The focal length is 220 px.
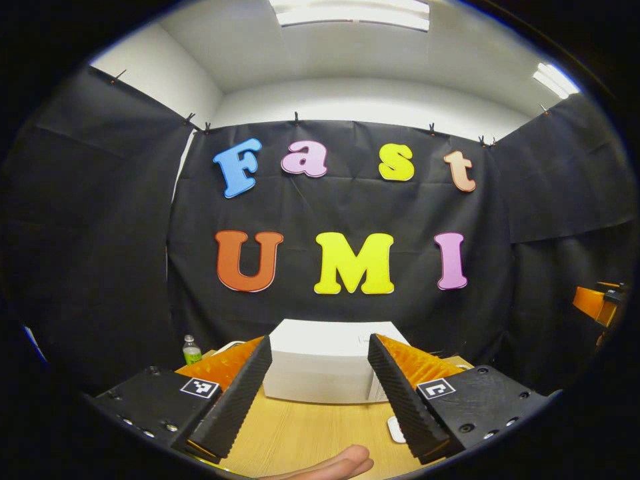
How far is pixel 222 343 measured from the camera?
849 mm

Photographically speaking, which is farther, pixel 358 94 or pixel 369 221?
pixel 358 94

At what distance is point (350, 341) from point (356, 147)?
3.212ft

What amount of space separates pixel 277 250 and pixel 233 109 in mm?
1710

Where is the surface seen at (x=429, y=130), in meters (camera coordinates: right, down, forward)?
(0.652, -0.758, 1.004)

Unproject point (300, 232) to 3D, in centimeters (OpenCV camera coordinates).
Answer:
(-8.7, -3.8, 93.4)

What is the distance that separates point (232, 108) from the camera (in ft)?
5.087

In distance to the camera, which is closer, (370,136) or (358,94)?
(370,136)

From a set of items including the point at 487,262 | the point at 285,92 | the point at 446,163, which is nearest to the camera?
the point at 487,262

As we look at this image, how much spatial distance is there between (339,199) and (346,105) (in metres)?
0.921

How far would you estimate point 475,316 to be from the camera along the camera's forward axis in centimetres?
80.6

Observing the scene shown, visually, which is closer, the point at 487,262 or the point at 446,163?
the point at 487,262

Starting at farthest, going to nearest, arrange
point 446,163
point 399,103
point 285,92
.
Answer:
point 285,92, point 399,103, point 446,163

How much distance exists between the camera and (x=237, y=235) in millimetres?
925

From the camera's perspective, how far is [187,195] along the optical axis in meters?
0.937

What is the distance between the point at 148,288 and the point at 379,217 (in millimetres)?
1138

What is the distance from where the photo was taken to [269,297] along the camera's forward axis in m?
0.882

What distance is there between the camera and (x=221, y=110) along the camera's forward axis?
1.572 meters

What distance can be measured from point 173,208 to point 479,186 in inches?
65.80

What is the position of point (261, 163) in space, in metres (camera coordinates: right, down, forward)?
(-0.300, -0.439, 0.988)

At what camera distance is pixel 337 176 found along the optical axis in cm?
96.9

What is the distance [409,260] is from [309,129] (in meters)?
0.920

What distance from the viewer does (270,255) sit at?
0.912m
